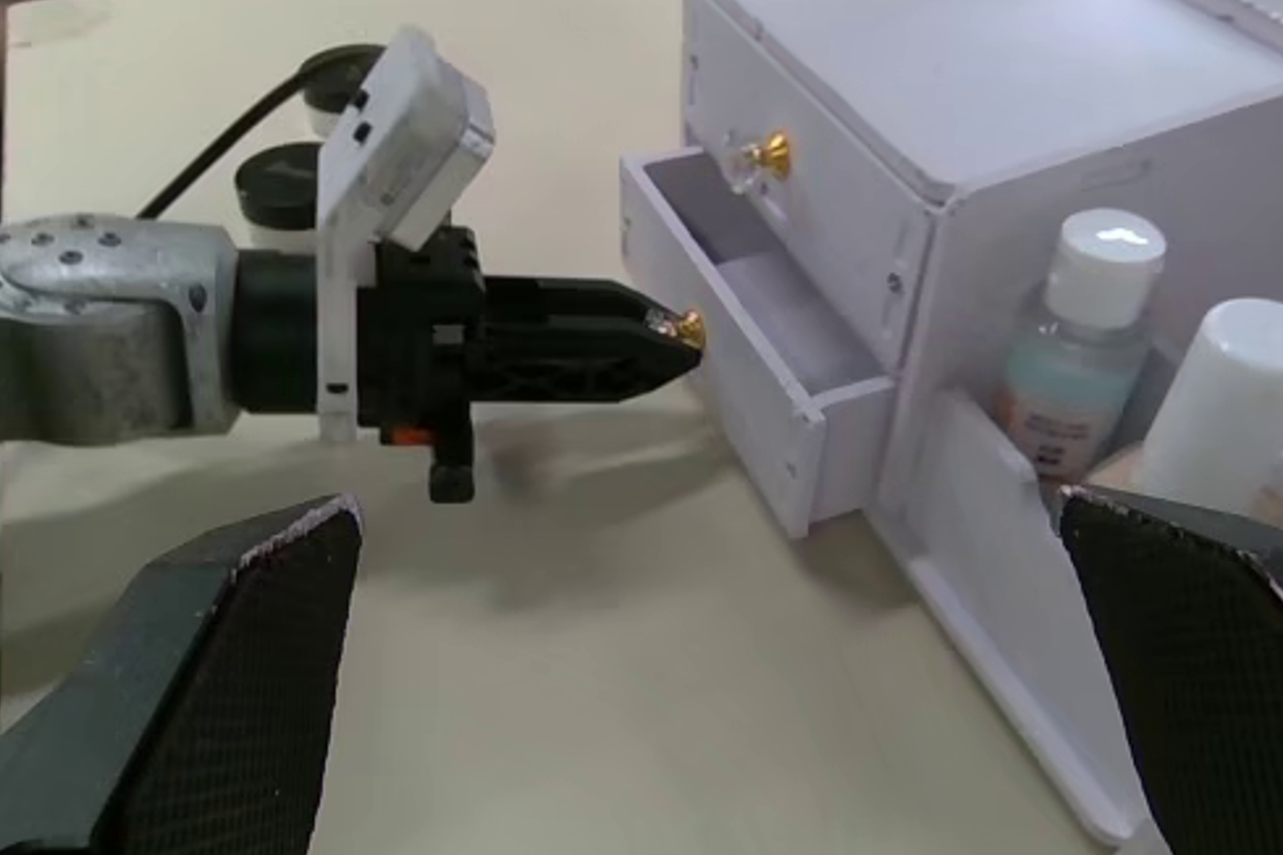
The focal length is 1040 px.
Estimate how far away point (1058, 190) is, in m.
0.24
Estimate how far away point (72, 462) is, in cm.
35.0
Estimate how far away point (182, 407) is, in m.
0.29
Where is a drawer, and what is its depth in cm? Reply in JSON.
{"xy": [796, 389], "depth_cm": 29.2}
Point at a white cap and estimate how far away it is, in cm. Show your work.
Position in the image: (1111, 250)
Endpoints: (1091, 326), (1122, 212)
Span in pixels = √((1122 − 1091)² + (326 − 212)²) = 118 px
Actual span ≈ 2.8 cm
Distance = focal length × actual span ÷ span in pixels = 1040 × 2.8 ÷ 118 = 24.7 cm
